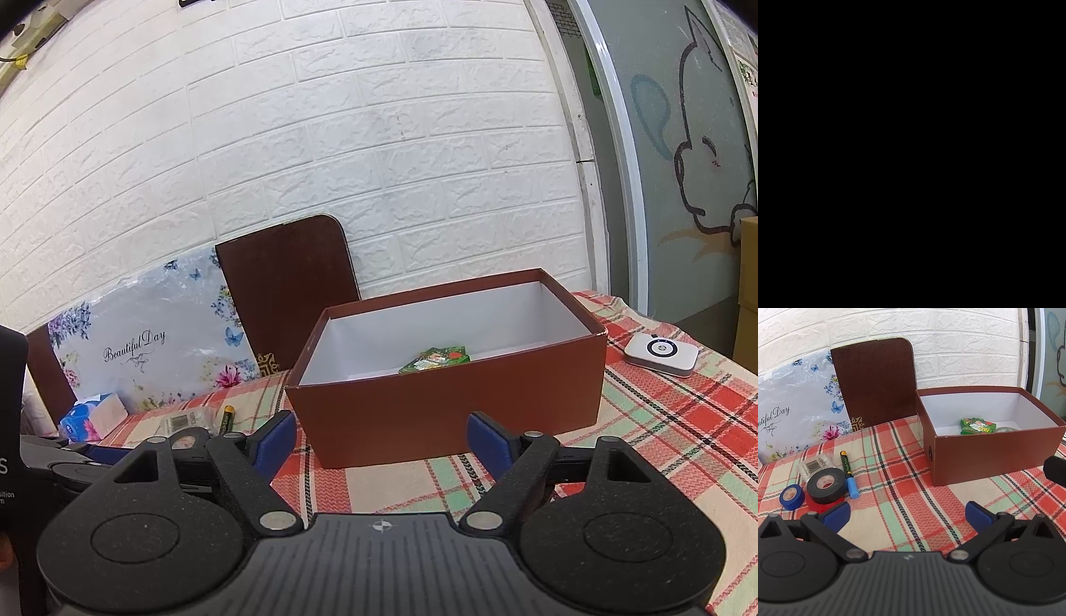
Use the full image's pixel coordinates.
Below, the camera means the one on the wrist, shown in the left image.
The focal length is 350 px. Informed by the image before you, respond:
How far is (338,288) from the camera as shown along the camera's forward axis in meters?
0.567

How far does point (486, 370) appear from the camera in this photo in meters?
0.265

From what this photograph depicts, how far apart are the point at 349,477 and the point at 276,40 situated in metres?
0.679

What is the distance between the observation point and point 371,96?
494 millimetres

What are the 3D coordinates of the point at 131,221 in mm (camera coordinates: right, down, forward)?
(-464, -202, 496)

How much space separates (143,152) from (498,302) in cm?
64.3

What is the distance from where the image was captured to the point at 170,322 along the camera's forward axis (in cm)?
54.1

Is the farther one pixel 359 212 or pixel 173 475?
pixel 359 212

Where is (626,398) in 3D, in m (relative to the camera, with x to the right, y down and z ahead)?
(0.254, 0.070, 0.301)

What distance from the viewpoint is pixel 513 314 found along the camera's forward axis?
434mm

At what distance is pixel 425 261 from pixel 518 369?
14.50 inches

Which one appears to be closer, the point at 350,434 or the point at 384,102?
the point at 350,434

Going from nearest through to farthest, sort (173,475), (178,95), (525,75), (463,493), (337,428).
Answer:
(173,475) < (463,493) < (337,428) < (178,95) < (525,75)

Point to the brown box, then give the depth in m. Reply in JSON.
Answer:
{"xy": [450, 413], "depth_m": 0.288}

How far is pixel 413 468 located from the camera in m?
0.313

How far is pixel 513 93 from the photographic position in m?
0.514

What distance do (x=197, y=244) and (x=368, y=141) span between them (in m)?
0.337

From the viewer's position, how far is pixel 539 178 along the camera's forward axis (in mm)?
572
